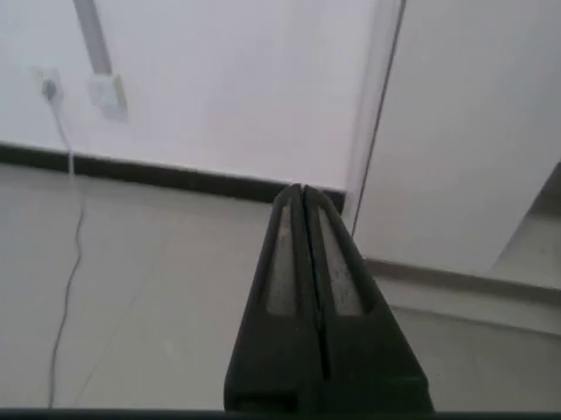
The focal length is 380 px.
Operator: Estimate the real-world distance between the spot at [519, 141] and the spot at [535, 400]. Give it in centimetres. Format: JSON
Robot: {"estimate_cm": 46}
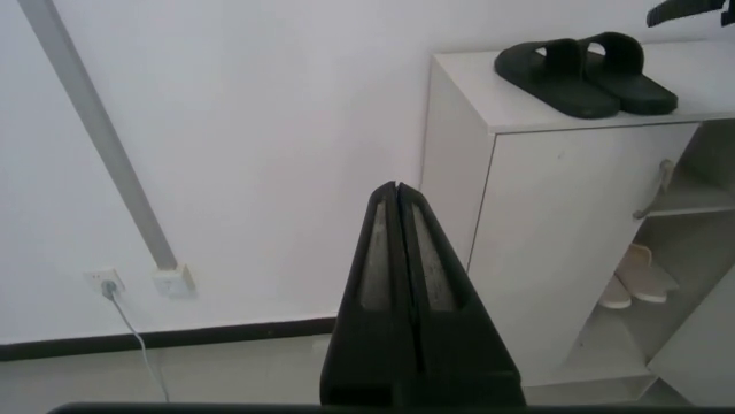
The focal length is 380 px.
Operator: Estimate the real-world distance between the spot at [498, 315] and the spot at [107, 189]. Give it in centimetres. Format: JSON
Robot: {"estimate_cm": 75}
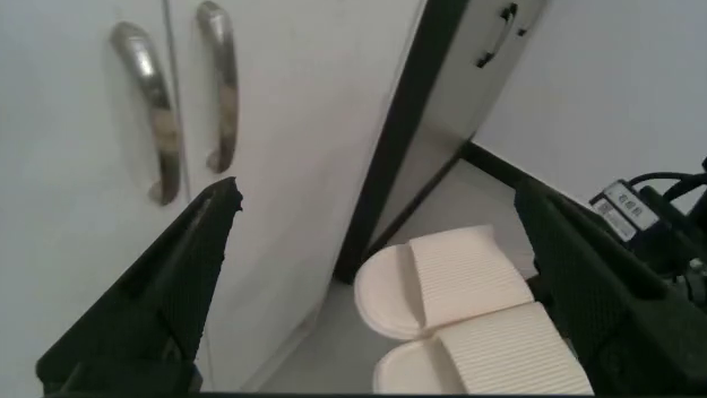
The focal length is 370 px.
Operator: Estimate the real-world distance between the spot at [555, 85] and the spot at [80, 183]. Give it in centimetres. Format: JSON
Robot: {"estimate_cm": 140}
